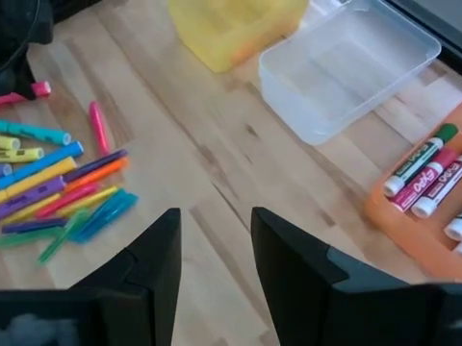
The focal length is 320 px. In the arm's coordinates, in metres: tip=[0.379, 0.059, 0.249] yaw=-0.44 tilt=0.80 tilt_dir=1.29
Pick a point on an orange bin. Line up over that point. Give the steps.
Orange bin: pixel (416, 234)
Spot straight below the gripper: (241, 284)
Error right in the image ≈ 0.166 m
Error up in the image ≈ 0.039 m
Image right, in the arm's axes = (cos(yaw), sin(yaw)) = (cos(-0.44), sin(-0.44)) = (0.905, -0.426)
Image up, in the arm's axes = (-sin(yaw), cos(yaw)) = (0.426, 0.905)
Move = error right × image right + error up × image up = 0.166 × (0.905, -0.426) + 0.039 × (0.426, 0.905) = (0.167, -0.035) m
New position = tip + move = (0.379, 0.059) + (0.167, -0.035) = (0.546, 0.024) m
Length of the move = √(0.167² + (-0.035)²) = 0.171 m
Lined up to begin with (within 0.02 m)? 0.171 ≥ 0.02, so no
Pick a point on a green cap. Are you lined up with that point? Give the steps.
Green cap: pixel (448, 131)
Spot straight below the gripper: (241, 284)
Error right in the image ≈ 0.253 m
Error up in the image ≈ 0.167 m
Image right, in the arm's axes = (cos(yaw), sin(yaw)) = (cos(-0.44), sin(-0.44)) = (0.905, -0.426)
Image up, in the arm's axes = (-sin(yaw), cos(yaw)) = (0.426, 0.905)
Move = error right × image right + error up × image up = 0.253 × (0.905, -0.426) + 0.167 × (0.426, 0.905) = (0.300, 0.043) m
New position = tip + move = (0.379, 0.059) + (0.300, 0.043) = (0.679, 0.102) m
Length of the move = √(0.300² + 0.043²) = 0.303 m
Lined up (within 0.02 m)? 0.303 ≥ 0.02, so no
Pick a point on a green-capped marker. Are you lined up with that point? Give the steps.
Green-capped marker: pixel (411, 167)
Spot straight below the gripper: (241, 284)
Error right in the image ≈ 0.199 m
Error up in the image ≈ 0.121 m
Image right, in the arm's axes = (cos(yaw), sin(yaw)) = (cos(-0.44), sin(-0.44)) = (0.905, -0.426)
Image up, in the arm's axes = (-sin(yaw), cos(yaw)) = (0.426, 0.905)
Move = error right × image right + error up × image up = 0.199 × (0.905, -0.426) + 0.121 × (0.426, 0.905) = (0.232, 0.025) m
New position = tip + move = (0.379, 0.059) + (0.232, 0.025) = (0.611, 0.084) m
Length of the move = √(0.232² + 0.025²) = 0.233 m
Lined up (within 0.02 m)? 0.233 ≥ 0.02, so no
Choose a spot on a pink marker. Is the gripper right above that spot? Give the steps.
Pink marker: pixel (41, 86)
Spot straight below the gripper: (241, 284)
Error right in the image ≈ -0.275 m
Error up in the image ≈ 0.276 m
Image right, in the arm's axes = (cos(yaw), sin(yaw)) = (cos(-0.44), sin(-0.44)) = (0.905, -0.426)
Image up, in the arm's axes = (-sin(yaw), cos(yaw)) = (0.426, 0.905)
Move = error right × image right + error up × image up = -0.275 × (0.905, -0.426) + 0.276 × (0.426, 0.905) = (-0.131, 0.367) m
New position = tip + move = (0.379, 0.059) + (-0.131, 0.367) = (0.248, 0.426) m
Length of the move = √((-0.131)² + 0.367²) = 0.390 m
Lined up (within 0.02 m)? 0.390 ≥ 0.02, so no
